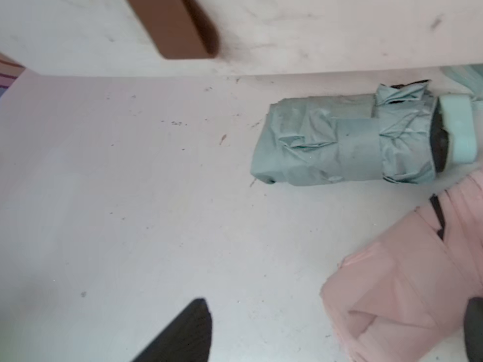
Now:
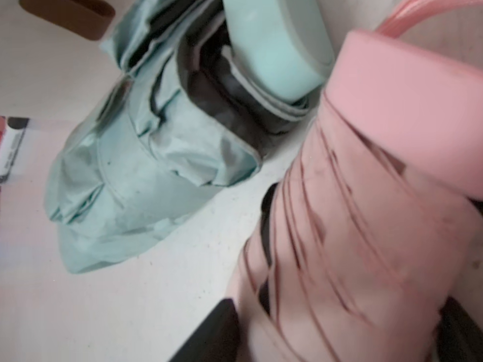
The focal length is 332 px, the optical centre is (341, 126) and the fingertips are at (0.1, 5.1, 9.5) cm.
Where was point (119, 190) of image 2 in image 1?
[343, 150]
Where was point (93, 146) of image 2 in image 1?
[335, 120]
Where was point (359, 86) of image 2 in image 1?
out of view
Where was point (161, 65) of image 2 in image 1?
[413, 115]
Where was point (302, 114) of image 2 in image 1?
[452, 170]
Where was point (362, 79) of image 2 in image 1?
out of view
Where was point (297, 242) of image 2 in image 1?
[462, 220]
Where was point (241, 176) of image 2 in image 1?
[411, 181]
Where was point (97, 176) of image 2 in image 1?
[334, 136]
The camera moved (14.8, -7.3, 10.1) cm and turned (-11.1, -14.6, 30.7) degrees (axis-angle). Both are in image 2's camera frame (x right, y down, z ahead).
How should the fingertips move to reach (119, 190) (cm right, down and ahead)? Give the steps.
Match in image 1: (343, 150)
Lens distortion: small
With the camera's turn undone = (343, 150) rotated by (11.1, 14.6, -30.7) degrees = (421, 60)
Parallax in x = 421 − 119 = 302 px
Pixels from centre = 421 − 341 = 80 px
Depth = (focal length × move right − pixels from centre × move ahead) / parallax = (332 × 14.8 − 80 × 10.1) / 302 = (4913.6 − 808) / 302 = 4105.6 / 302 = 13.6 cm
Right of the camera ≈ -9.1 cm
Down from the camera ≈ 2.4 cm
From the fingertips = (right, down, depth) − fingertips = (-9.1, 2.4, 13.6) − (0.1, 5.1, 9.5) = (-9.2, -2.7, 4.1) cm
Between the fingers? no
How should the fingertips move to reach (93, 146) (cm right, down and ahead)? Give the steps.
Match in image 1: (335, 120)
Lens distortion: small
With the camera's turn undone = (335, 120) rotated by (11.1, 14.6, -30.7) degrees = (398, 38)
Parallax in x = 398 − 93 = 305 px
Pixels from centre = 398 − 341 = 57 px
Depth = (focal length × move right − pixels from centre × move ahead) / parallax = (332 × 14.8 − 57 × 10.1) / 305 = (4913.6 − 575.7) / 305 = 4337.9 / 305 = 14.2 cm
Right of the camera = (x − centre x) × depth / focal length = (93 − 341) × 14.2 / 332 = -10.6 cm
Down from the camera = (y − centre y) × depth / focal length = (146 − 126) × 14.2 / 332 = 0.9 cm
From the fingertips = (right, down, depth) − fingertips = (-10.6, 0.9, 14.2) − (0.1, 5.1, 9.5) = (-10.7, -4.2, 4.7) cm
Between the fingers? no
